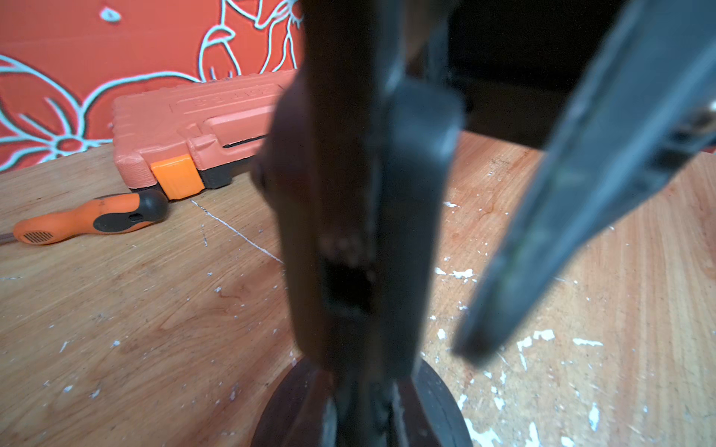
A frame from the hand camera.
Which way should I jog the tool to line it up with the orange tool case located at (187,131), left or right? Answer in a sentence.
To line up with the orange tool case, the gripper must shift left.
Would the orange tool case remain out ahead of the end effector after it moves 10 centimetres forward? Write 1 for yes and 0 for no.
1
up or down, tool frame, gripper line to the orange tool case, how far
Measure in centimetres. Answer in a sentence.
In the gripper frame, the vertical correction needed to align with the orange tool case is 4.3 centimetres up.
